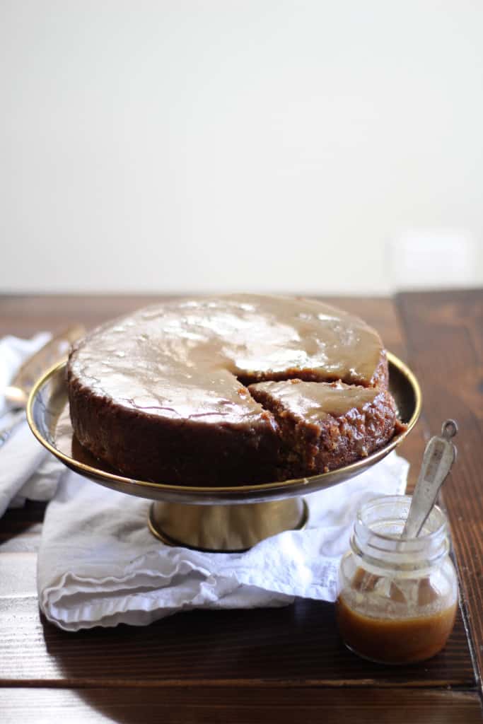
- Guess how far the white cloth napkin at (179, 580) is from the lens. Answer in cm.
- roughly 86.5 cm
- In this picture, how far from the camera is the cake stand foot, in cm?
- roughly 90.5 cm
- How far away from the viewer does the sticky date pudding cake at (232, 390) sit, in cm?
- roughly 87.0 cm
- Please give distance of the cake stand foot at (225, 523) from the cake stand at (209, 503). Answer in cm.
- roughly 7.5 cm
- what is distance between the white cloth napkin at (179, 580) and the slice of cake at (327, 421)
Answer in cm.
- roughly 14.9 cm
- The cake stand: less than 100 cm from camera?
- yes
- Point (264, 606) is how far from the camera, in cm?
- roughly 85.1 cm
